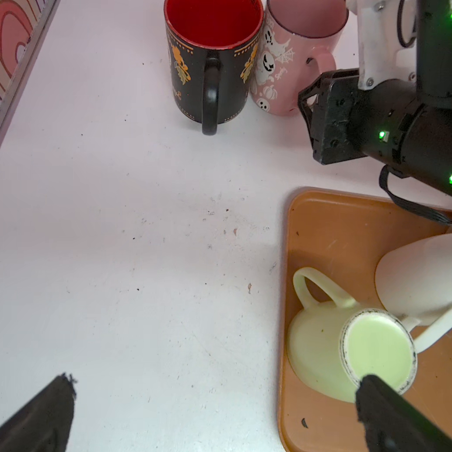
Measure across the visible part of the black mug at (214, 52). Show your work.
Actual size ≈ 9.2 cm
Edges: (169, 57), (257, 48)
Size in pixels = sqrt((257 - 169)^2 + (57 - 48)^2) = 88 px
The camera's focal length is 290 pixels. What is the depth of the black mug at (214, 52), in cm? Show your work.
Distance = focal length * actual size / size in pixels = 290 * 9.2 / 88 = 30.3 cm
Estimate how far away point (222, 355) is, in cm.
30.5
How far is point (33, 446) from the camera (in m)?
0.08
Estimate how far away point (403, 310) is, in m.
0.31
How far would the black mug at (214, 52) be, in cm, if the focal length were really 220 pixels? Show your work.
Distance = focal length * actual size / size in pixels = 220 * 9.2 / 88 = 23.0 cm
